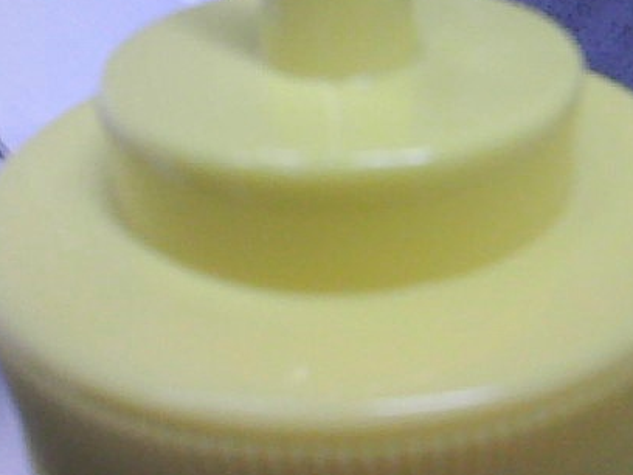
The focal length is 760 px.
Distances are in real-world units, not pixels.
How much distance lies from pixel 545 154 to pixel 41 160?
0.046 meters

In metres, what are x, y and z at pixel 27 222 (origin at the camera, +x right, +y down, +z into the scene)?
(-0.025, -0.001, 0.068)

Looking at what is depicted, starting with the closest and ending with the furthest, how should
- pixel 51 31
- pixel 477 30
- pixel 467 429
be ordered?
pixel 467 429 < pixel 477 30 < pixel 51 31

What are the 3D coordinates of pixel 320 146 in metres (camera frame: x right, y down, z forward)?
(0.000, -0.007, 0.058)

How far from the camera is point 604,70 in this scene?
0.338m

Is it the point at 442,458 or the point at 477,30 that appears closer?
the point at 442,458

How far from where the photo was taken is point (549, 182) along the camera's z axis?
0.063 meters

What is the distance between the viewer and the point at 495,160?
59mm

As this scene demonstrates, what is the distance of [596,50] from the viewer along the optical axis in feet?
1.124

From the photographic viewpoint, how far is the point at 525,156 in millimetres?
61

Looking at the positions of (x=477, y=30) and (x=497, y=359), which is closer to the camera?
(x=497, y=359)

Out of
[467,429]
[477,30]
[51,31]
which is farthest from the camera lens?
[51,31]

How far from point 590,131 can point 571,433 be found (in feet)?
0.108

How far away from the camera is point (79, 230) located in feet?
0.217

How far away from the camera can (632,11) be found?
37.6 centimetres

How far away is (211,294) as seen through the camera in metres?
0.060

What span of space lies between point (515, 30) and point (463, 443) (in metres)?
0.043

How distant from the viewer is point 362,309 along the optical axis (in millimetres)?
58

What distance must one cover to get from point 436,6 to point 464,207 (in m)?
0.029

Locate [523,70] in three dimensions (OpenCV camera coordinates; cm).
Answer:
(1.9, -1.5, 6.8)

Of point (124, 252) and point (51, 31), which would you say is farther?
point (51, 31)

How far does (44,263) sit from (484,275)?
3.6 centimetres
